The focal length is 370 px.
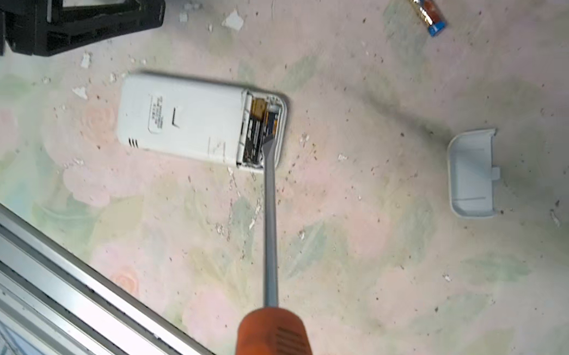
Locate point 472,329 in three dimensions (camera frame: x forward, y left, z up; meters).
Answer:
(0.265, -0.138, -0.105)

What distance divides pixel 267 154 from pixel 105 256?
0.178 meters

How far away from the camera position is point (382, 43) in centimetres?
28.7

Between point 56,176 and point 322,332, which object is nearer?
point 322,332

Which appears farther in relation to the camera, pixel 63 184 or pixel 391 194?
pixel 63 184

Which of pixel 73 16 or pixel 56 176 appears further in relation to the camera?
pixel 56 176

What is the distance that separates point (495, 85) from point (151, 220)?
0.277 meters

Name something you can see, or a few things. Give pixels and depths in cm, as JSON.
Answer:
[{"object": "screwdriver", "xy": [272, 350], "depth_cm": 8.5}]

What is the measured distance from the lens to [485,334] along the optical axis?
26.4 cm

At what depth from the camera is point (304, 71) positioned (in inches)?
11.59

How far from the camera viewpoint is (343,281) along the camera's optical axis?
11.06 inches

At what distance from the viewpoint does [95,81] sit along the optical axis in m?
0.322

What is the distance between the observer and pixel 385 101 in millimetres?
284

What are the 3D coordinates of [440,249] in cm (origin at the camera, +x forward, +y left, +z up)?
(27.2, -11.4, -5.1)

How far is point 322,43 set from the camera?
29.3cm

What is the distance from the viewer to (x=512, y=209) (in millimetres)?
267

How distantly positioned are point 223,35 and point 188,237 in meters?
0.153

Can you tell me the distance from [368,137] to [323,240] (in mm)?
79
